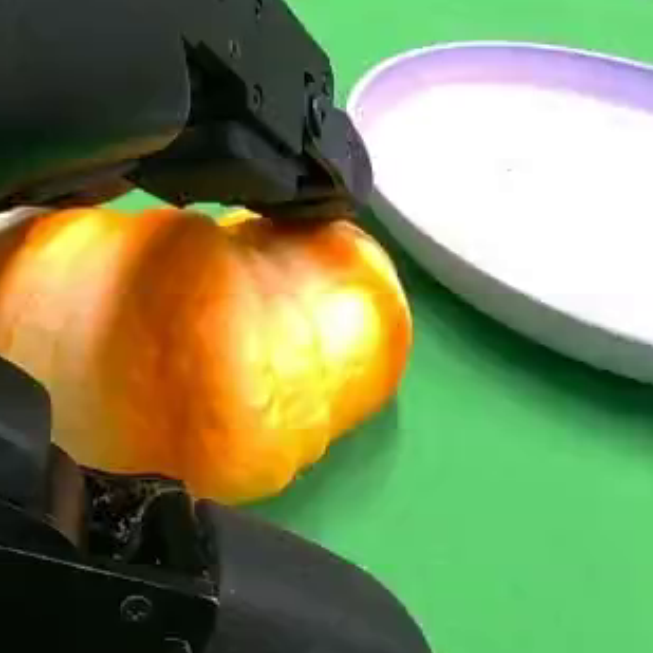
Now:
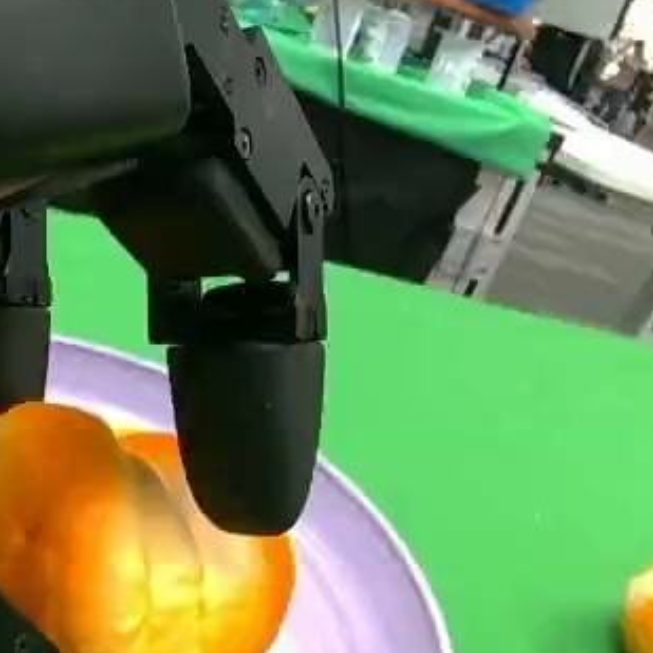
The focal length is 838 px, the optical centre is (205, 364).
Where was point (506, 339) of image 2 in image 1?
out of view
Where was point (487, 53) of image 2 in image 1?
out of view
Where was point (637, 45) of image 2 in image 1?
out of view
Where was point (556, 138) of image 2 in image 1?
out of view
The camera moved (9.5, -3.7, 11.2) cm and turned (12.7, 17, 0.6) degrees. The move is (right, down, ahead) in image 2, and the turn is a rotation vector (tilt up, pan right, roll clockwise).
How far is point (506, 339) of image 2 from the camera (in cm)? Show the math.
In image 1: out of view, so can't triangulate
Depth by eye ≈ 49.4 cm
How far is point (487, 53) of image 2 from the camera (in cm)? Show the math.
In image 1: out of view, so can't triangulate
Depth by eye ≈ 98.4 cm
